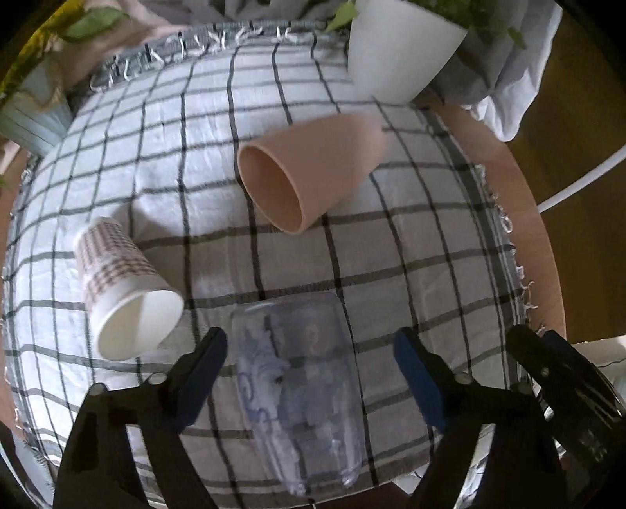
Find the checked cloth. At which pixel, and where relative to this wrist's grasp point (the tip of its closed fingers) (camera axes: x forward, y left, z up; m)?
[391, 275], offset (0.064, -0.070, 0.027)

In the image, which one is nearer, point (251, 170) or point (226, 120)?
point (251, 170)

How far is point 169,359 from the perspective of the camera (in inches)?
6.07

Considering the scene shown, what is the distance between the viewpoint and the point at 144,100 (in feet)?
0.707

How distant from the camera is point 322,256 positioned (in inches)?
7.54

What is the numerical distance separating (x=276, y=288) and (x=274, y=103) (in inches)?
8.36

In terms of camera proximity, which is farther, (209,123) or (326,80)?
(326,80)

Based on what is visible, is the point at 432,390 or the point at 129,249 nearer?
the point at 432,390

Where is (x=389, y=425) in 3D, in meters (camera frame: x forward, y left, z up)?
(0.161, -0.067, -0.134)

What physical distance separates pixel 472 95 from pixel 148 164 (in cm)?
47.6

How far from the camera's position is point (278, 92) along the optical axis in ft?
0.780

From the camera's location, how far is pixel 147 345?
145 mm

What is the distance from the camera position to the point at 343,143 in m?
0.154

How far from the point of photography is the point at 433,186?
228 mm

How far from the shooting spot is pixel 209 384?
3.36 inches

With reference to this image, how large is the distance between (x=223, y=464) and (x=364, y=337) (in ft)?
0.522

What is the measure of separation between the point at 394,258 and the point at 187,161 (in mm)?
215

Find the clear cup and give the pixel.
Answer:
(297, 391)

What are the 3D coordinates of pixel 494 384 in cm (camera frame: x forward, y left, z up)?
(18.2, -20.4, -13.0)
